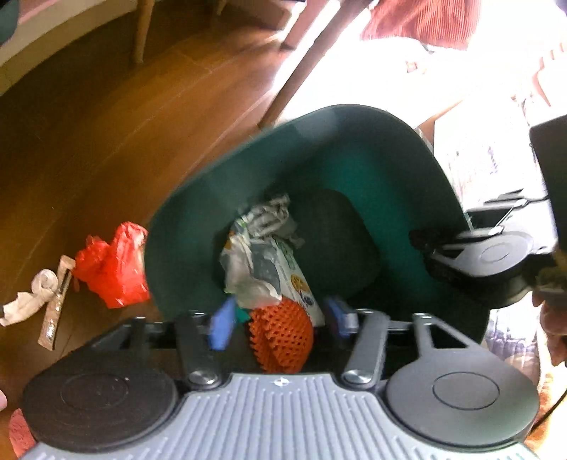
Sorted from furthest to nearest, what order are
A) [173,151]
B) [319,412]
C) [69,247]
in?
[173,151], [69,247], [319,412]

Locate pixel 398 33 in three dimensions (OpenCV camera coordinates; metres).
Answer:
(0.164, -0.293, 0.266)

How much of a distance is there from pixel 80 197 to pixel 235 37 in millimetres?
596

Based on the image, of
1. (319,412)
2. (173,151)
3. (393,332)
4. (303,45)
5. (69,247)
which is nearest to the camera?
(319,412)

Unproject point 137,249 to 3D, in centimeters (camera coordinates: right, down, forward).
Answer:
(-21.0, 1.7, 33.7)

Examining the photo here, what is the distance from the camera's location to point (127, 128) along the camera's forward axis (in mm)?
396

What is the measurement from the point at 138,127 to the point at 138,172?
97 millimetres

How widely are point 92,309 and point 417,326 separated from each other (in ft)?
1.371

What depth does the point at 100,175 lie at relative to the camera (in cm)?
35.8

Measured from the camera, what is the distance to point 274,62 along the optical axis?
0.617 metres

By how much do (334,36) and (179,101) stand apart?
32.6cm

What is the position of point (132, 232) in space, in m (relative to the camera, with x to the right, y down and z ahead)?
(-0.222, -0.007, 0.342)

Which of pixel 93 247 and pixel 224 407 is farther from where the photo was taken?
pixel 93 247

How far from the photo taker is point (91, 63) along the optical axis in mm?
374

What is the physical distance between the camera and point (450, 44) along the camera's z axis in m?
0.252

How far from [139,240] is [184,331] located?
320mm

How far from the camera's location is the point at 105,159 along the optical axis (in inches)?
14.46

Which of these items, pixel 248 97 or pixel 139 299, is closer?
pixel 139 299

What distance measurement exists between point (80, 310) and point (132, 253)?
136 mm

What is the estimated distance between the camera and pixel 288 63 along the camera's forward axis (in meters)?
0.645

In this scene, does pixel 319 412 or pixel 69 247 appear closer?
pixel 319 412

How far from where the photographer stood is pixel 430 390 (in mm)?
49

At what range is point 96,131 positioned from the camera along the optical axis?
0.366 m
